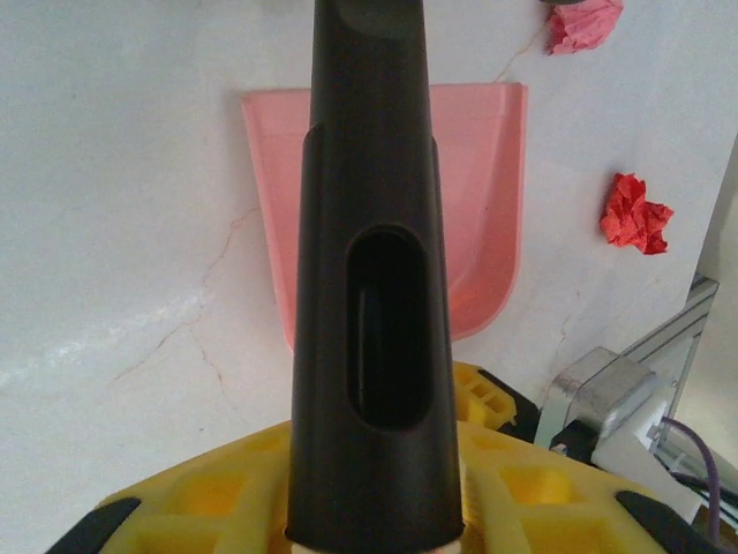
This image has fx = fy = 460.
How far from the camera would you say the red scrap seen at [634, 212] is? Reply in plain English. Looking through the camera, the red scrap seen at [634, 212] is about 30.1 centimeters away.
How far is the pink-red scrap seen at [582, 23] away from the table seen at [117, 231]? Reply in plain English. The actual distance between the pink-red scrap seen at [582, 23] and the table seen at [117, 231] is close to 22.5 centimeters.
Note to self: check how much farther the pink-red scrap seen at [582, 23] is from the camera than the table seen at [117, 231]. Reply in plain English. Depth-wise, the pink-red scrap seen at [582, 23] exceeds the table seen at [117, 231] by 5.0 centimeters.
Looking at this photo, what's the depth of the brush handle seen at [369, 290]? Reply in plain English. The camera sees the brush handle seen at [369, 290] at a depth of 8.0 centimeters.
